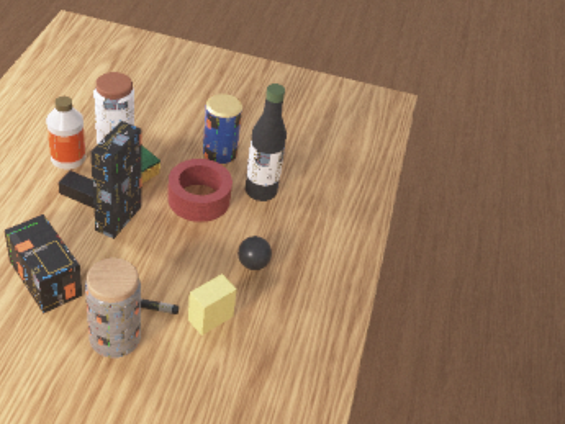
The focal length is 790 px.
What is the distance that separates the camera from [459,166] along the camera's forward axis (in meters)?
2.705

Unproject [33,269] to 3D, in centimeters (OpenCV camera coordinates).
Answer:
(-37.1, 8.6, 116.5)

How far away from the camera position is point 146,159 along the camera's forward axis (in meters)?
1.424

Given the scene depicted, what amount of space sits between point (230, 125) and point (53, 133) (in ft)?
1.028

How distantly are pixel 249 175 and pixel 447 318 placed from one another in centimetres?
104.5

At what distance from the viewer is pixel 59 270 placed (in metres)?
1.170

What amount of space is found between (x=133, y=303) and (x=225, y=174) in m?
0.378

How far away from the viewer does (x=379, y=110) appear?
1664mm

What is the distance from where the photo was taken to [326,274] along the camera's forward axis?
133.4 cm

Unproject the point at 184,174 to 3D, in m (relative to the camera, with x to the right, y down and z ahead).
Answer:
(-0.175, -0.067, 1.406)

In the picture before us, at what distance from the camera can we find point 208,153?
147.3 centimetres

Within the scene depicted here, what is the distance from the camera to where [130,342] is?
1153 mm

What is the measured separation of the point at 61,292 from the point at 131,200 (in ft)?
0.699

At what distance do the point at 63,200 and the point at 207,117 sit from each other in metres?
0.296

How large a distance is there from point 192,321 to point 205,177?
1.025 feet

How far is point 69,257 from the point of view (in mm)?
1189

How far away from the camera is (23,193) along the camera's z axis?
54.08 inches

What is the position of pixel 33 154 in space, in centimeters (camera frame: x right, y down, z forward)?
(-46.2, -10.6, 144.5)
